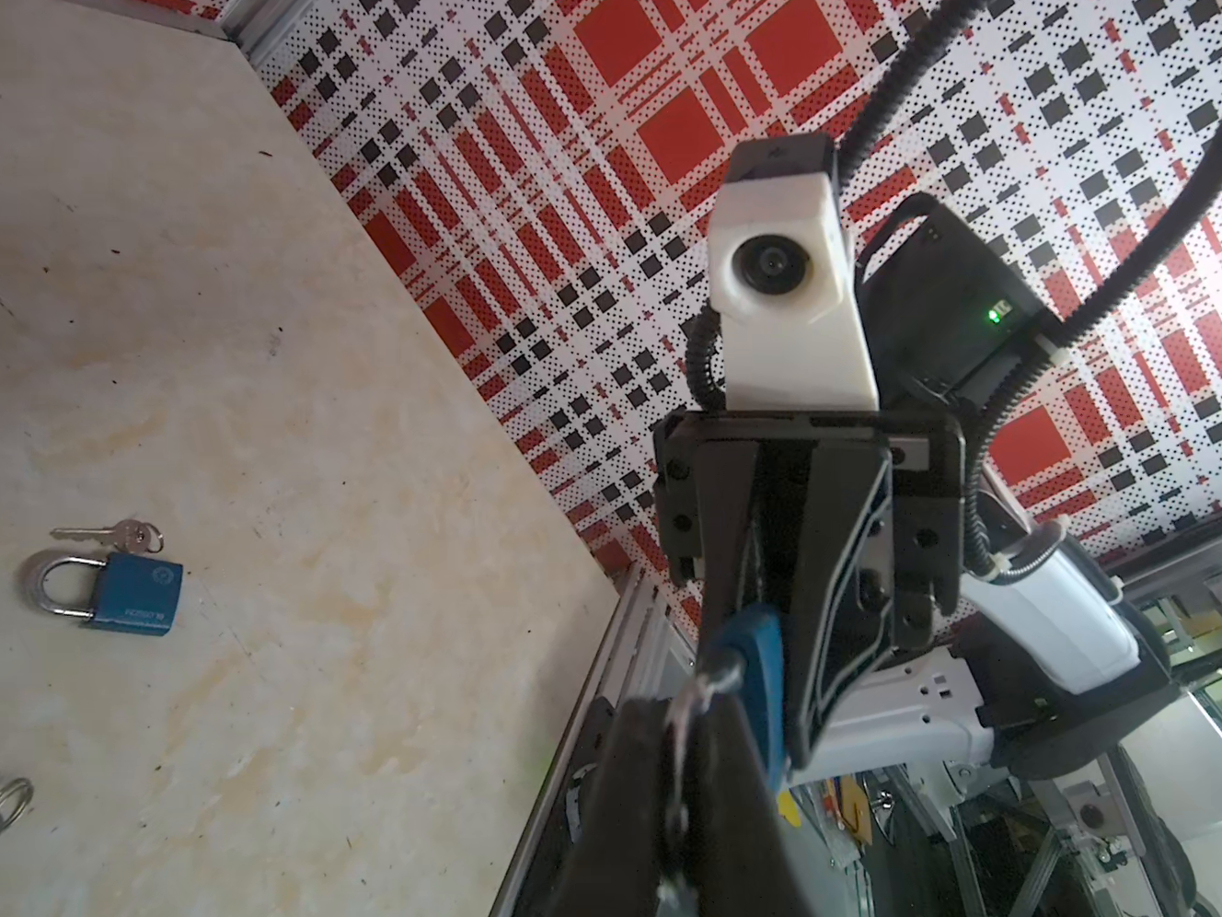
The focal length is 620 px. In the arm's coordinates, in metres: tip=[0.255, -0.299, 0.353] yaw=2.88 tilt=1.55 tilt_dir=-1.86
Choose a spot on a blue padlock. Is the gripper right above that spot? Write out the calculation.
Blue padlock: pixel (133, 602)
Where the gripper would land: below the image
Offset right in the image ≈ -0.052 m
Offset up in the image ≈ 0.182 m
Image right, in the arm's axes = (cos(yaw), sin(yaw)) = (cos(2.88), sin(2.88)) = (-0.966, 0.259)
Image up, in the arm's axes = (-sin(yaw), cos(yaw)) = (-0.259, -0.966)
Move = offset right × image right + offset up × image up = -0.052 × (-0.966, 0.259) + 0.182 × (-0.259, -0.966) = (0.003, -0.189) m
New position = tip + move = (0.255, -0.299) + (0.003, -0.189) = (0.258, -0.488) m
Length of the move = √(0.003² + (-0.189)²) = 0.189 m
Lined up (within 0.02 m)? 0.189 ≥ 0.02, so no
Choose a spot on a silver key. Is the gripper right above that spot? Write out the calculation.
Silver key: pixel (133, 537)
Where the gripper would land: below the image
Offset right in the image ≈ -0.074 m
Offset up in the image ≈ 0.217 m
Image right, in the arm's axes = (cos(yaw), sin(yaw)) = (cos(2.88), sin(2.88)) = (-0.966, 0.259)
Image up, in the arm's axes = (-sin(yaw), cos(yaw)) = (-0.259, -0.966)
Move = offset right × image right + offset up × image up = -0.074 × (-0.966, 0.259) + 0.217 × (-0.259, -0.966) = (0.015, -0.229) m
New position = tip + move = (0.255, -0.299) + (0.015, -0.229) = (0.270, -0.528) m
Length of the move = √(0.015² + (-0.229)²) = 0.229 m
Lined up (within 0.02 m)? 0.229 ≥ 0.02, so no
